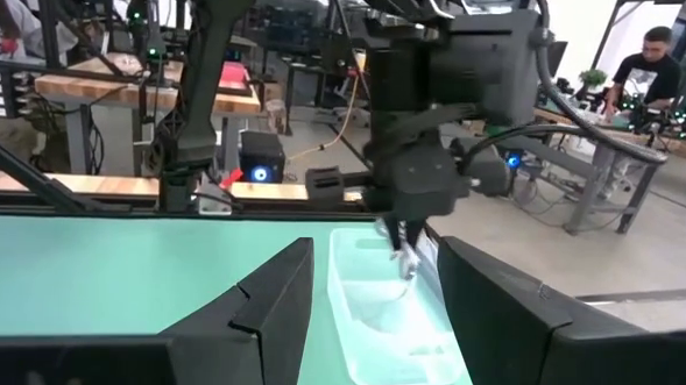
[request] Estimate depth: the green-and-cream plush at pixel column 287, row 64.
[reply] Can't see any green-and-cream plush.
[request] what depth is the surface at column 329, row 156 at
[reply] 3.45 meters.
[request] is the surface at column 568, row 94 behind the surface at column 369, row 361 depth-wise
[reply] Yes.
